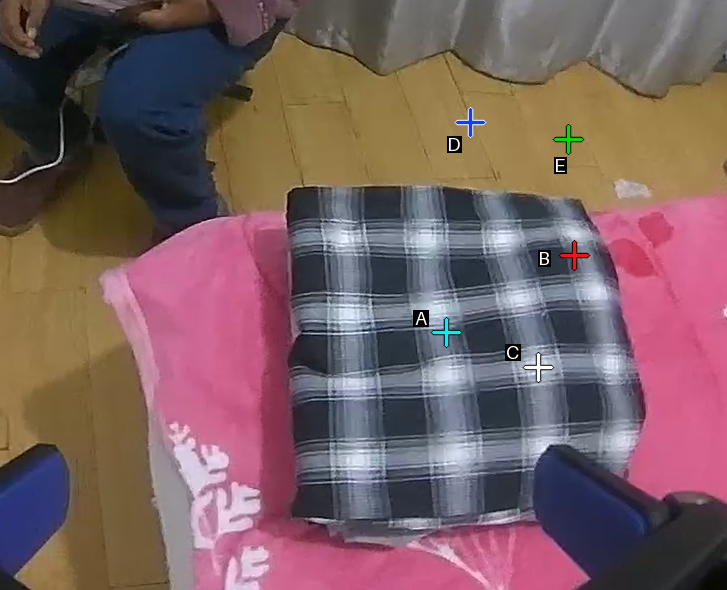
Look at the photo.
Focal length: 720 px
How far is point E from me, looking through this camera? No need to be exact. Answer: 1466 mm.
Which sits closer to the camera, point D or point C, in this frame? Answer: Point C.
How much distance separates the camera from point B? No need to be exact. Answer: 547 mm.
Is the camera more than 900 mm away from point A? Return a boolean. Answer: False
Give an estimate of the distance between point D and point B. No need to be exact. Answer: 940 mm.
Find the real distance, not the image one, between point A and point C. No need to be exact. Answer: 69 mm.
